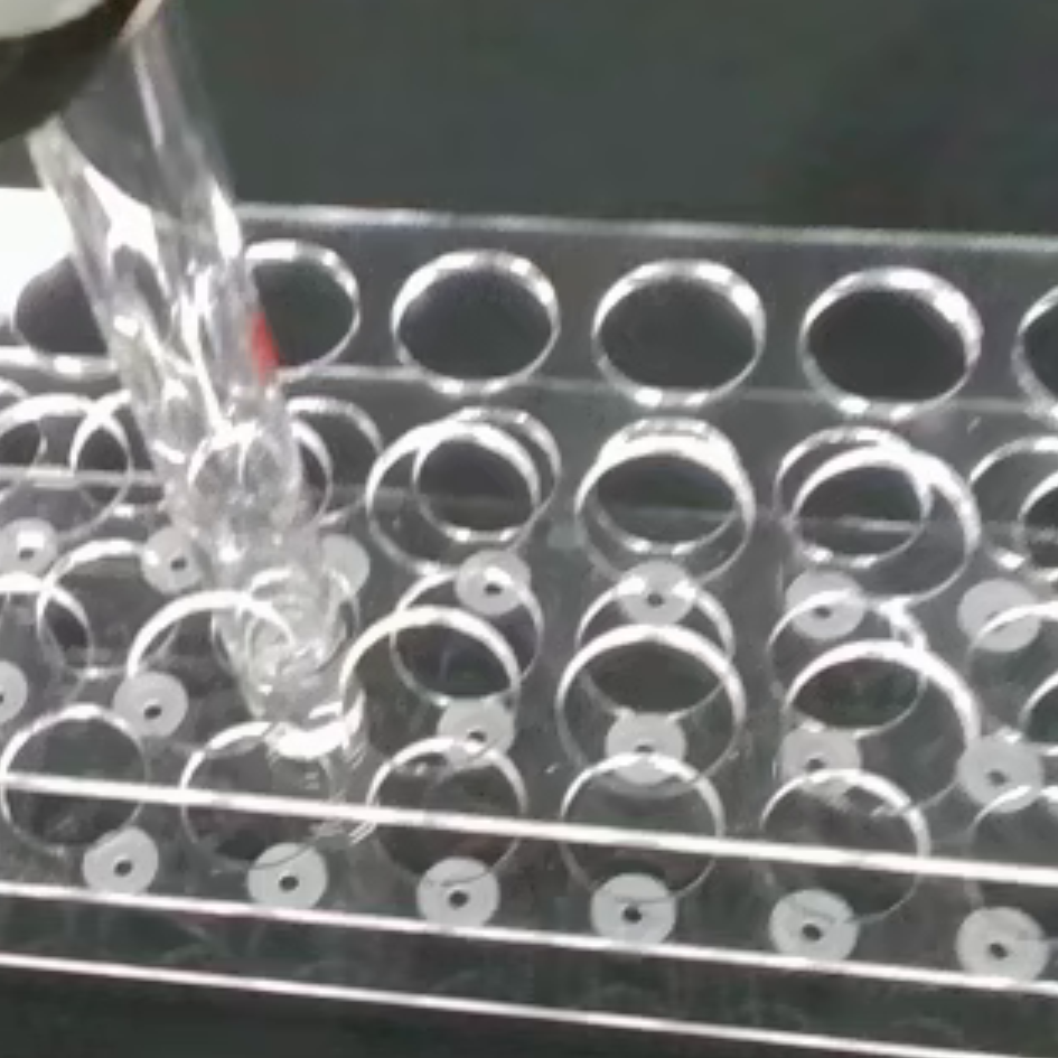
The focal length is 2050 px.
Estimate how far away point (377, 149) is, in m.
0.346
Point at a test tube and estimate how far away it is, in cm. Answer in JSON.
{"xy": [129, 159], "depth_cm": 17.4}
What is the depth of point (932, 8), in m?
0.347
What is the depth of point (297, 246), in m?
0.251
